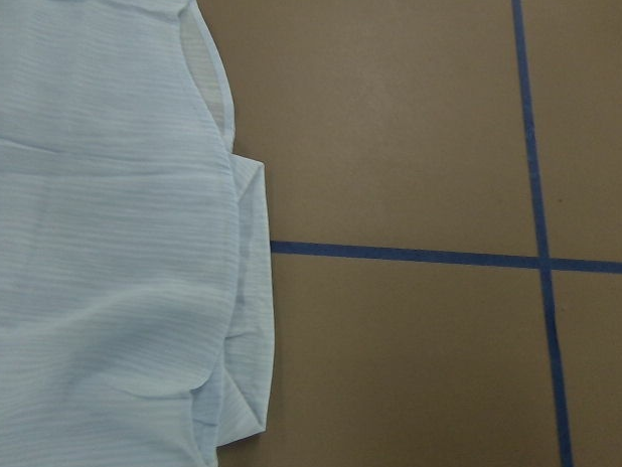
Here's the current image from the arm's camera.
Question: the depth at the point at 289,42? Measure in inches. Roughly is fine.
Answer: Estimated at 16 inches.

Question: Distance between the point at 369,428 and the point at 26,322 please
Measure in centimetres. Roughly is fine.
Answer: About 25 centimetres, straight-line.

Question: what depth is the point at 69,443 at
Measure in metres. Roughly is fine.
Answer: 0.31 metres, roughly.

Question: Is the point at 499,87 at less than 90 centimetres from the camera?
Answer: Yes.

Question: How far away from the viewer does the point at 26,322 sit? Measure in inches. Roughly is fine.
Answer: Its depth is about 13 inches.

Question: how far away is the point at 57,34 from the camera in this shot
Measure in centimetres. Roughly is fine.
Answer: About 39 centimetres.

